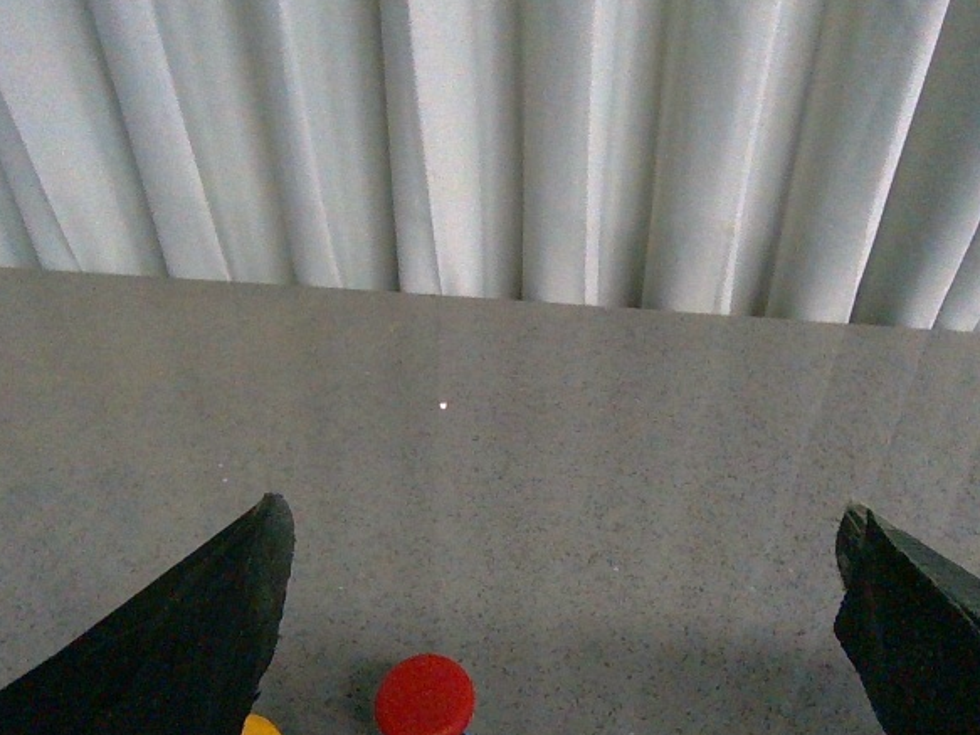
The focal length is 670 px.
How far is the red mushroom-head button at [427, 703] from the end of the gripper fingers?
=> Straight-line range from the fingertips to the red mushroom-head button at [427, 703]: 18.3 centimetres.
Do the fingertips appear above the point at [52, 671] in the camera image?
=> Yes.
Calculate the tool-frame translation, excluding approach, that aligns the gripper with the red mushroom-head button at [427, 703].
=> To line the gripper up with the red mushroom-head button at [427, 703] in its own frame, it should move 3.5 centimetres left and 16.2 centimetres down.
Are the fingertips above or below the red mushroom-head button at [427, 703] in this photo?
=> In the photo, the fingertips are above the red mushroom-head button at [427, 703].
